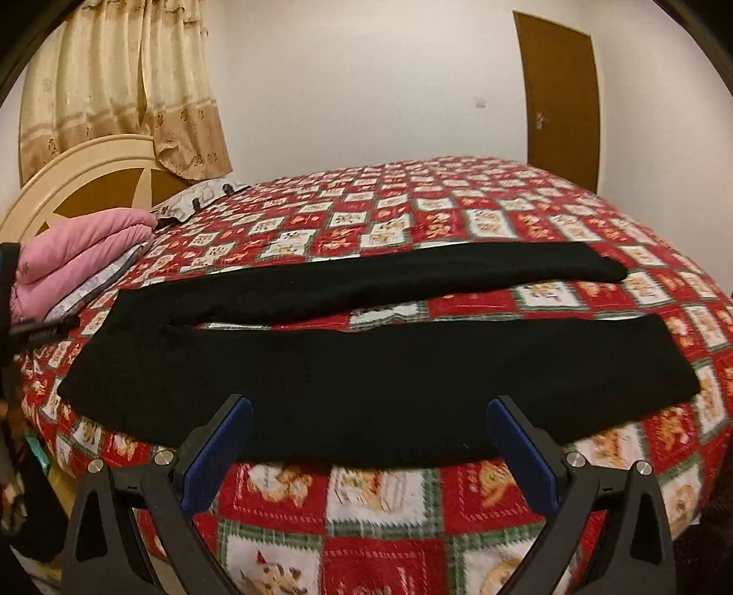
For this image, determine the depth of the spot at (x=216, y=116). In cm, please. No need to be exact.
Its depth is about 152cm.
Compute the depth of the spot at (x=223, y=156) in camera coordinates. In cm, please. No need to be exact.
166cm from the camera.
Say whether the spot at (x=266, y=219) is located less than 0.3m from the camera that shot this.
no
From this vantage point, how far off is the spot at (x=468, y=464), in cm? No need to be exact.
Maybe 16cm.
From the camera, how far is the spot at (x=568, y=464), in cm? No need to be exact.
Close to 6cm.
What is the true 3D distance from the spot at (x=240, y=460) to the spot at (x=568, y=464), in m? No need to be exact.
~0.21m
